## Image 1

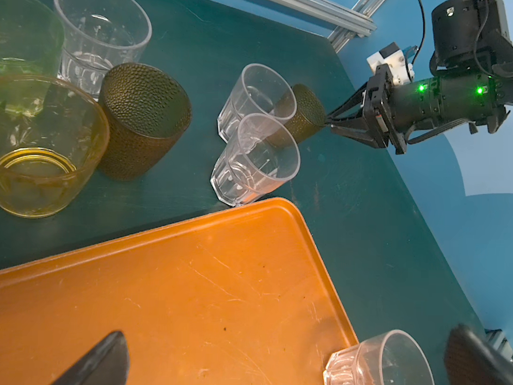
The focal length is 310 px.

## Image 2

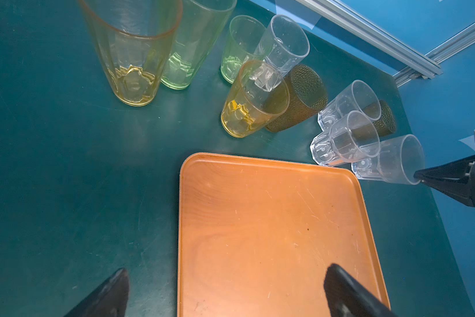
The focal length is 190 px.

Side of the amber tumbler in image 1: left.
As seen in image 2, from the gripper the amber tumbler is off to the left.
